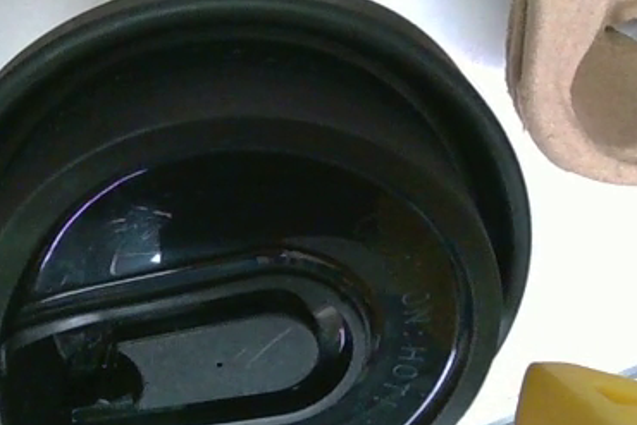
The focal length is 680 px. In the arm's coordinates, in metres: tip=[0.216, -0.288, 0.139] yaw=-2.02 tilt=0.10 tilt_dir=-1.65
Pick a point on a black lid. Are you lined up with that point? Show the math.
Black lid: pixel (221, 269)
Where the gripper would land: (249, 398)
Error right in the image ≈ -0.003 m
Error up in the image ≈ 0.023 m
Image right, in the arm's axes = (cos(yaw), sin(yaw)) = (cos(-2.02), sin(-2.02)) = (-0.434, -0.901)
Image up, in the arm's axes = (-sin(yaw), cos(yaw)) = (0.901, -0.434)
Move = error right * image right + error up * image up = -0.003 * (-0.434, -0.901) + 0.023 * (0.901, -0.434) = (0.022, -0.007) m
Goal = tip + move = (0.216, -0.288) + (0.022, -0.007) = (0.238, -0.295) m
Length of the move = sqrt(0.022^2 + (-0.007)^2) = 0.023 m
Lined up (within 0.02 m)? 0.023 >= 0.02, so no
